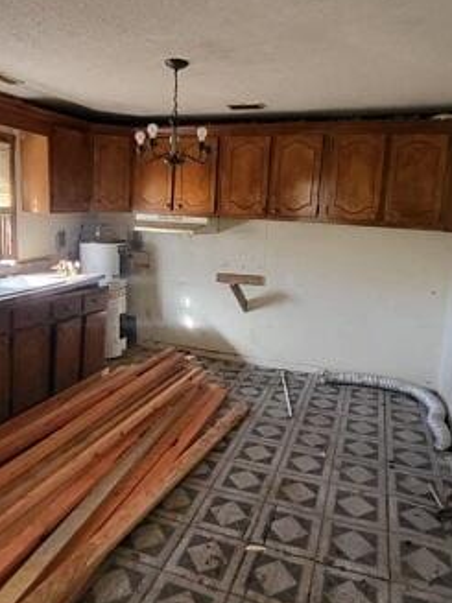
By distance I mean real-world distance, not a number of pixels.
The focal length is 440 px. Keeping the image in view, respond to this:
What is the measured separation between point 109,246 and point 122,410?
5.92ft

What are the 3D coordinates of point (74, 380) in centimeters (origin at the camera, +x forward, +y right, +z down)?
(369, -125, 63)

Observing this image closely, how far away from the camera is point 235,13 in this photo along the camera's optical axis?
1728mm

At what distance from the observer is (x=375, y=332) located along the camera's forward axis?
402 centimetres

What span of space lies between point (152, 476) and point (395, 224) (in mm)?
2498

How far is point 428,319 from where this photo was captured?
3847 millimetres

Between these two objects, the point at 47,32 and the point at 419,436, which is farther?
the point at 419,436

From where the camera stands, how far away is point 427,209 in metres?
3.34

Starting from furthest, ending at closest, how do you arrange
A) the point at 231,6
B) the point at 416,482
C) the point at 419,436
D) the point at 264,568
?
the point at 419,436 → the point at 416,482 → the point at 264,568 → the point at 231,6

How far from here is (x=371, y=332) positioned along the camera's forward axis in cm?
403

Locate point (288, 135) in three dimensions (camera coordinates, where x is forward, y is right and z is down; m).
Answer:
(3.58, 0.51, -1.38)

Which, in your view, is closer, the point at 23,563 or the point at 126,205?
the point at 23,563

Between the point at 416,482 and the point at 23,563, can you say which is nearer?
the point at 23,563

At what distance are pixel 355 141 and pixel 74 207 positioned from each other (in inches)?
95.1

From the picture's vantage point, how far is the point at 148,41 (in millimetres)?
2024

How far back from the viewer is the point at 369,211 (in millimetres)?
3478

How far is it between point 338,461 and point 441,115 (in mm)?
2584

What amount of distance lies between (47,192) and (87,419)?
6.15 feet

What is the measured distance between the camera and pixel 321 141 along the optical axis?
3502mm

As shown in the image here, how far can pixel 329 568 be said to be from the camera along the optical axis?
2.07m

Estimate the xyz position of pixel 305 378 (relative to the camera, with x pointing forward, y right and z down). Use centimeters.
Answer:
(417, 72, 69)

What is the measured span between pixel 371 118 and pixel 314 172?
59 cm

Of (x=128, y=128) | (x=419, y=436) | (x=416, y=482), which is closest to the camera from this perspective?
(x=416, y=482)
